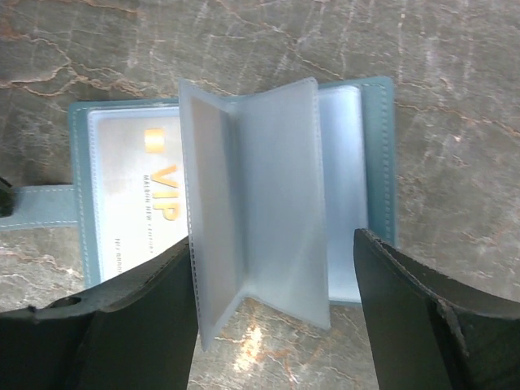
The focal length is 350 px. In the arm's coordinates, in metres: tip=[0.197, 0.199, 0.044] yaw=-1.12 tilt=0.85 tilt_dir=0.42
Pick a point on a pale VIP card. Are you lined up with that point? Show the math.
Pale VIP card: at (139, 194)
Where the gripper would land if it went straight down: (282, 234)
Error right in the picture ≈ -0.069 m
Error up in the picture ≈ 0.018 m
Picture right, in the arm's axes = (cos(yaw), sin(yaw)) = (cos(-1.12), sin(-1.12)) = (0.436, -0.900)
Picture up, in the arm's axes = (-sin(yaw), cos(yaw)) = (0.900, 0.436)
Move = error right × picture right + error up × picture up = -0.069 × (0.436, -0.900) + 0.018 × (0.900, 0.436) = (-0.014, 0.070) m
Target = tip + move = (0.197, 0.199) + (-0.014, 0.070) = (0.183, 0.269) m
Length of the move = √((-0.014)² + 0.070²) = 0.071 m
Lined up (within 0.02 m)? 0.071 ≥ 0.02, so no
